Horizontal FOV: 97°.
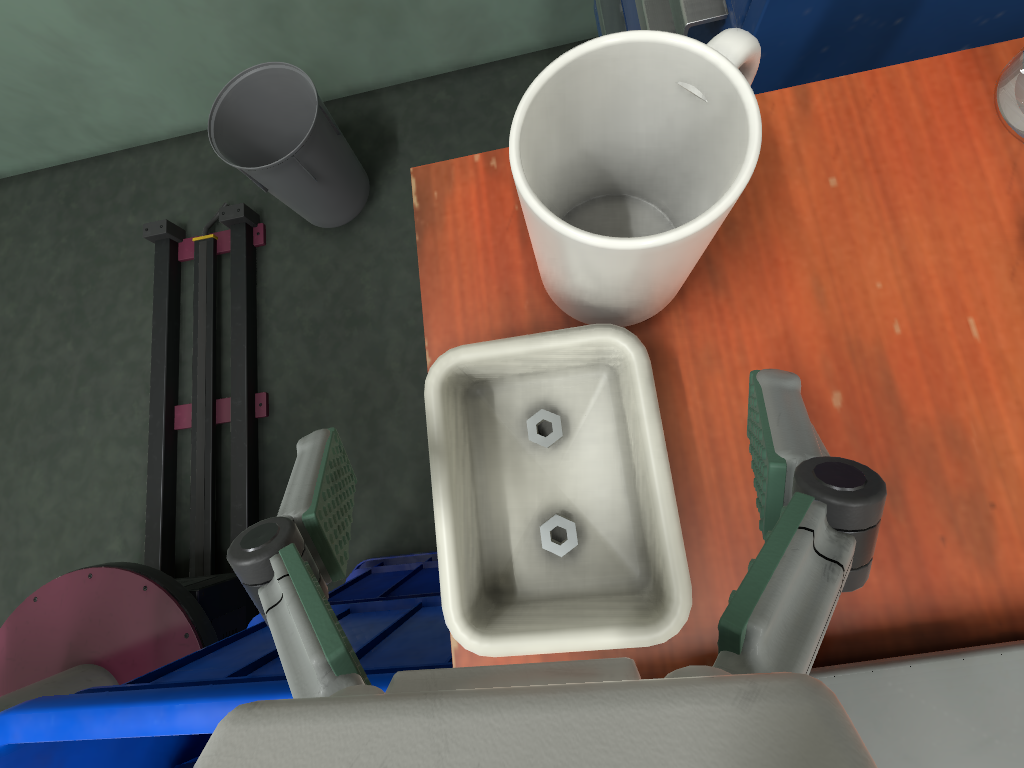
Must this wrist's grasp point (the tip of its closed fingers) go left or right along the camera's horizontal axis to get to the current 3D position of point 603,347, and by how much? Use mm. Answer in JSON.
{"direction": "right", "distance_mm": 32}

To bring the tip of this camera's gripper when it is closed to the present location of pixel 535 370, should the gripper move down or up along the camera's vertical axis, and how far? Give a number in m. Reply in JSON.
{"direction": "up", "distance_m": 0.022}

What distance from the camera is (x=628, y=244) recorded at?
0.140 m

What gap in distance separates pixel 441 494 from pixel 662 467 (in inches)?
3.61

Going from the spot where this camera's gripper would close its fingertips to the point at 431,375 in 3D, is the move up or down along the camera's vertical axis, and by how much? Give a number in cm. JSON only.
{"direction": "up", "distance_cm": 2.0}

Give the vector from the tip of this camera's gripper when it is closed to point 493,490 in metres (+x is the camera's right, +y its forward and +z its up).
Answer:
(-0.018, 0.067, -0.037)

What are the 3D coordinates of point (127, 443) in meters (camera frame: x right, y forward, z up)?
(-0.960, 1.127, -0.149)

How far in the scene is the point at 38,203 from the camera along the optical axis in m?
1.307

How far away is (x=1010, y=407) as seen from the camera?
200 millimetres

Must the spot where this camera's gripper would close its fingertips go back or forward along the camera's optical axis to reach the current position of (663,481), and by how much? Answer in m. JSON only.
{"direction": "forward", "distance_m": 0.022}

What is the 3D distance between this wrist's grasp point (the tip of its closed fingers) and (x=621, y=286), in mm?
64

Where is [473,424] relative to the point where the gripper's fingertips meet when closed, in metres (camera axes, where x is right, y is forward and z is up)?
(-0.028, 0.072, -0.005)

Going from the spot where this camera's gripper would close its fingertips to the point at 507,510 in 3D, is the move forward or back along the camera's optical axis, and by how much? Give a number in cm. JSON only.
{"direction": "forward", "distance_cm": 6.4}

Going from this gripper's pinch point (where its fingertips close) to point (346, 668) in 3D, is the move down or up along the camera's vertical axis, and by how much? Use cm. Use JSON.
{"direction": "down", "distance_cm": 3.5}

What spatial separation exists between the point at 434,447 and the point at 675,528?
10.3 centimetres

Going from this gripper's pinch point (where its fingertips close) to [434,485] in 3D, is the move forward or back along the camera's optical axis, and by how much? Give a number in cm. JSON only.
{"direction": "forward", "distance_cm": 3.6}

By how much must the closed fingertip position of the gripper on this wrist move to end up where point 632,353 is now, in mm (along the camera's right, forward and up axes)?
(42, 32, 29)

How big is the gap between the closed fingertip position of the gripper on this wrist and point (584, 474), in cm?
7.3

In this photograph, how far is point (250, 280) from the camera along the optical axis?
112.6 cm

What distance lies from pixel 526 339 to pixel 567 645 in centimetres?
12.4
